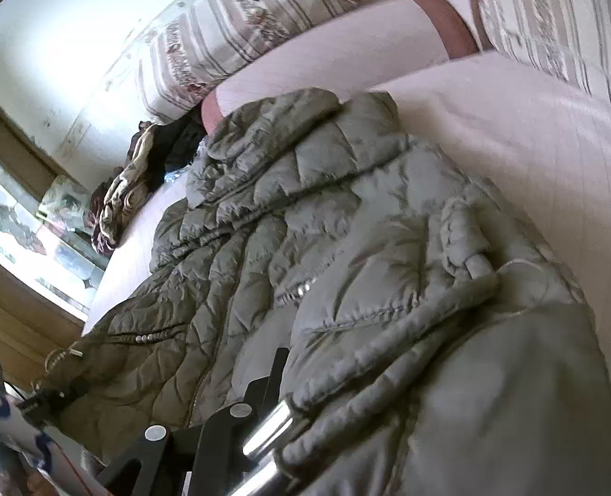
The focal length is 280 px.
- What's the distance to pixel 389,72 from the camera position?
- 558 mm.
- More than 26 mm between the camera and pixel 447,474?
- Yes.
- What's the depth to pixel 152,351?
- 256 mm.
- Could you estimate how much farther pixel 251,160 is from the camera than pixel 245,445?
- 323 mm.
